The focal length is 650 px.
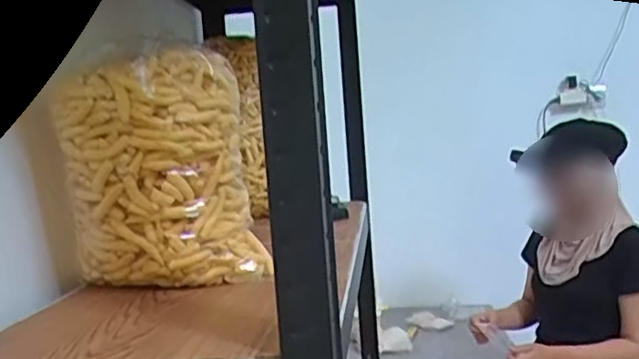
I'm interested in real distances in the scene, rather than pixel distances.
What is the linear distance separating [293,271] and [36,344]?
0.215 m

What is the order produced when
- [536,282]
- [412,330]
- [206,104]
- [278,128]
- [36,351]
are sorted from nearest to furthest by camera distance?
[278,128] < [36,351] < [206,104] < [536,282] < [412,330]

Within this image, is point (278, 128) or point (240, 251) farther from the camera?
point (240, 251)

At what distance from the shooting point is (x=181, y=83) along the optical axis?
632 mm

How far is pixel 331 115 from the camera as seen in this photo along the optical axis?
1.160 m

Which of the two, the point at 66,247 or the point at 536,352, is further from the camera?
the point at 536,352

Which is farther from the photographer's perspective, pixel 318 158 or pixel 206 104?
pixel 206 104

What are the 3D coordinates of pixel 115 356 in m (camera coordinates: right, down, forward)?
(-0.145, 0.126, 0.462)

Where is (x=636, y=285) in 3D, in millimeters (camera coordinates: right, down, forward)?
(733, 245, 1506)

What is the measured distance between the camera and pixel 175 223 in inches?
24.52

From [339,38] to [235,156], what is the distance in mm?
518

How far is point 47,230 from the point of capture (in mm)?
665

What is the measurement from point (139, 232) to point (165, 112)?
0.381ft

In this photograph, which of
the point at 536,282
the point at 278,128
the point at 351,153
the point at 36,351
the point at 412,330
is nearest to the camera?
the point at 278,128

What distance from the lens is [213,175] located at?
0.630m

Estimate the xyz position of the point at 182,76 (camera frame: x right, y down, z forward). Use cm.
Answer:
(-13.4, -10.0, 63.9)

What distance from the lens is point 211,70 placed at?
0.644 m

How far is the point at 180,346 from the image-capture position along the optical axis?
466 millimetres

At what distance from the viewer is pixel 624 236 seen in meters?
1.399

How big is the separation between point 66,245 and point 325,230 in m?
0.357

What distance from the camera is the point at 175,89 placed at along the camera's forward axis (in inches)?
23.93

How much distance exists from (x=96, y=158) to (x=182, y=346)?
0.723 ft

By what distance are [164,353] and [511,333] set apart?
125.9cm
